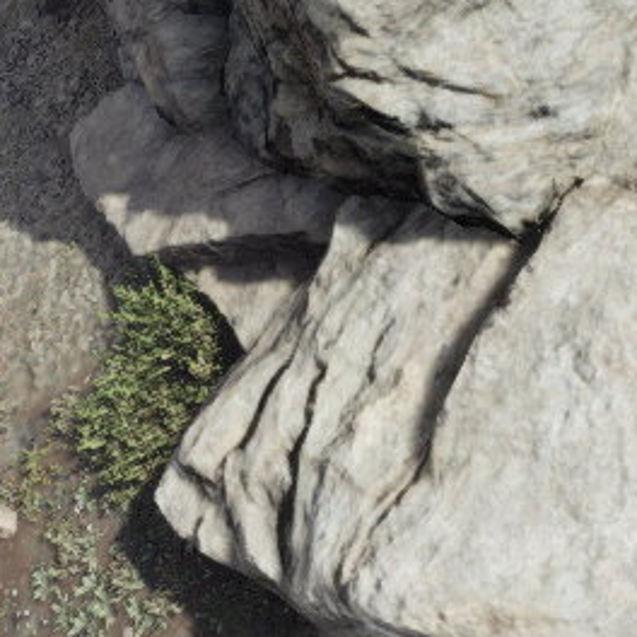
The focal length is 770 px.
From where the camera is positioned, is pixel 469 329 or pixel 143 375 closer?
pixel 469 329

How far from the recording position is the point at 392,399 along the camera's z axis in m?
4.82

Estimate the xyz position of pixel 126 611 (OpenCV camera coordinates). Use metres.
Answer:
(-1.71, 2.66, 7.48)

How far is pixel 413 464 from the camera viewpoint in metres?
4.48

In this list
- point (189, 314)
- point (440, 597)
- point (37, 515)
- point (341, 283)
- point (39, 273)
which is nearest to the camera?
point (440, 597)

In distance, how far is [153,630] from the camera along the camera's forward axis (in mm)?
7230

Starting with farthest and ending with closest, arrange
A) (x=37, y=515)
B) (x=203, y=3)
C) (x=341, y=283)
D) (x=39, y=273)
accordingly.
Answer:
1. (x=39, y=273)
2. (x=37, y=515)
3. (x=203, y=3)
4. (x=341, y=283)

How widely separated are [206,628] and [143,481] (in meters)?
1.63

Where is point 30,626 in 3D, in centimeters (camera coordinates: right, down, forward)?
(-277, 298, 810)

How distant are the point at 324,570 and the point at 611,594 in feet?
5.16

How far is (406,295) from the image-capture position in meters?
5.11

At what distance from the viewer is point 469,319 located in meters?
4.77

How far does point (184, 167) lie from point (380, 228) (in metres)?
2.95

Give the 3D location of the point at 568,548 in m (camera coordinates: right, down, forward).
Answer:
(1.27, 1.15, 3.85)

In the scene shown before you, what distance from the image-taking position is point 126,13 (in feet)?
27.7

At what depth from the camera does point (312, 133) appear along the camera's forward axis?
5654 mm

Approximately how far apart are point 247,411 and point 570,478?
8.45 ft

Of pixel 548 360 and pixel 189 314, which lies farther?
pixel 189 314

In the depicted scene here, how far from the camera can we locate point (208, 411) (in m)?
6.00

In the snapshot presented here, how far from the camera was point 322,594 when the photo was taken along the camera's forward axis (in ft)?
15.0

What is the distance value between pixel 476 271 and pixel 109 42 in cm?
819

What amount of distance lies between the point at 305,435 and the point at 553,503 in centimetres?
180

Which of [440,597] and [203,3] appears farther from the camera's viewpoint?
[203,3]
